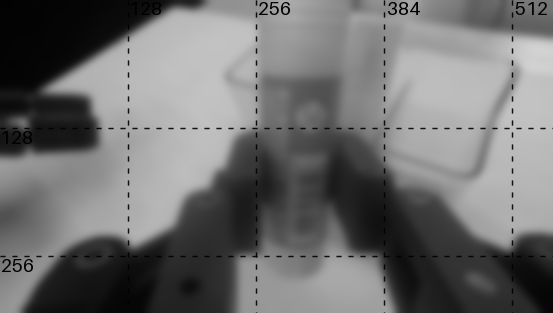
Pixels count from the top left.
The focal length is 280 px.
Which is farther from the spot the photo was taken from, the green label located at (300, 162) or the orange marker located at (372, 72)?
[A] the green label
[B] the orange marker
B

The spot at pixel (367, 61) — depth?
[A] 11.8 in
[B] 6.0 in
B

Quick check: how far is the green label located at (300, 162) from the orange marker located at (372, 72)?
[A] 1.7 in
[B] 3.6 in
B

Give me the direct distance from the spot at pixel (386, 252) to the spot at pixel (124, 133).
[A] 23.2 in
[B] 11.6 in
B

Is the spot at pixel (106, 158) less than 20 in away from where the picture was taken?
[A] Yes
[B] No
A

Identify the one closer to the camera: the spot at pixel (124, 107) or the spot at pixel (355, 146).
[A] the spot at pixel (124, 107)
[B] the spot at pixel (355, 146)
B

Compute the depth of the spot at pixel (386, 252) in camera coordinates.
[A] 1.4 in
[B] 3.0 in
B

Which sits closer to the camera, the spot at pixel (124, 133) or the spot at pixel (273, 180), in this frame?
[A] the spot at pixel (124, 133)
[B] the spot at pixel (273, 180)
B

